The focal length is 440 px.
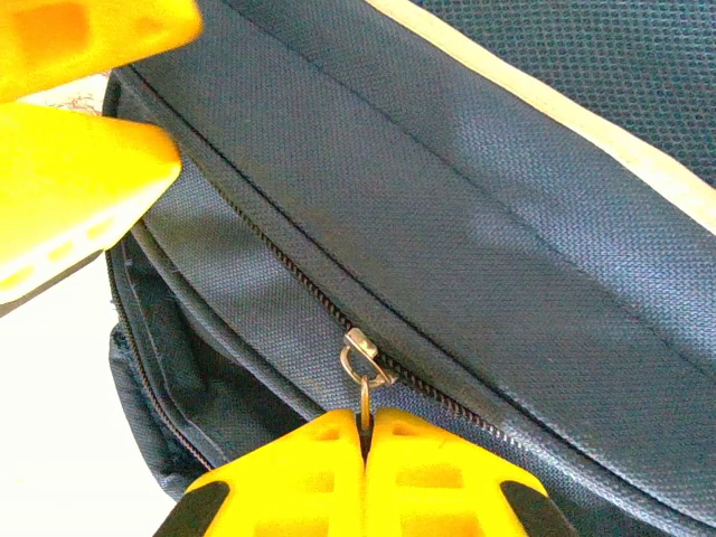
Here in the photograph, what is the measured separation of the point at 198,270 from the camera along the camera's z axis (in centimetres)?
11.3

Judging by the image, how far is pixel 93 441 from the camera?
0.782 ft

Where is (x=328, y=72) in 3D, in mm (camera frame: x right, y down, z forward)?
(-8, -47, 105)

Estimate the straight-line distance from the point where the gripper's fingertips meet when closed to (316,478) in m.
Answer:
0.024

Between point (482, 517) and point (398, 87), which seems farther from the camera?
point (398, 87)

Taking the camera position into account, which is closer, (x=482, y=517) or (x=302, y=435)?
(x=482, y=517)

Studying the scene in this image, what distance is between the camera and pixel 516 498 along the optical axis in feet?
0.193

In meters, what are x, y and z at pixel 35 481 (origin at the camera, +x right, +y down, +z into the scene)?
(-0.181, 0.119, 0.241)

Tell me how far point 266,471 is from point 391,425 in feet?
0.083

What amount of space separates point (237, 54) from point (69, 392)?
229 mm

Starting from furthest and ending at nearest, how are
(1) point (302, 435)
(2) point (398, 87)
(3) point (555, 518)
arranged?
1. (2) point (398, 87)
2. (1) point (302, 435)
3. (3) point (555, 518)

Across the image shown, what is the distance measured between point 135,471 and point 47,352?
3.54 inches

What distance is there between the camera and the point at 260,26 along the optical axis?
10.9 centimetres

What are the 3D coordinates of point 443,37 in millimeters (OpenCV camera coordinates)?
(20, -54, 102)

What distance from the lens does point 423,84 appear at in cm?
10.2

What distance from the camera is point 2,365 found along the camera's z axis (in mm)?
259

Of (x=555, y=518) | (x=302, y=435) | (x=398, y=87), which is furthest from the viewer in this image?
(x=398, y=87)

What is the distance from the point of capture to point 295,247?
9.4 cm

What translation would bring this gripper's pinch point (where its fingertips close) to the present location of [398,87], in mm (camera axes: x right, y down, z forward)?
(8, -78, 9)

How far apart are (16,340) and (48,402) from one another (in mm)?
45

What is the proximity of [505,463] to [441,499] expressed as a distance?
0.015 meters

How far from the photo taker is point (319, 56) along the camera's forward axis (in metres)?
0.105

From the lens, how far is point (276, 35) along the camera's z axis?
0.108 metres
